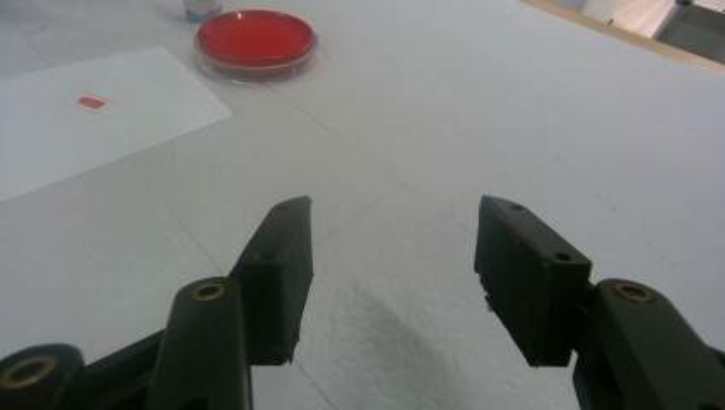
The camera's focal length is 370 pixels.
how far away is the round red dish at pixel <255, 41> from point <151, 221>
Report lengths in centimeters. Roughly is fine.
approximately 14 cm

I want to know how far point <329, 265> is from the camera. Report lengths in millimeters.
approximately 149 mm

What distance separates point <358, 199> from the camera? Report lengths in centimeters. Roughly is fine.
approximately 17 cm

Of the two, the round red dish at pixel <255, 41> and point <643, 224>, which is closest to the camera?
point <643, 224>

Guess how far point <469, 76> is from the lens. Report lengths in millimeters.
approximately 263 mm

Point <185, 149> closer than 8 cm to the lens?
no

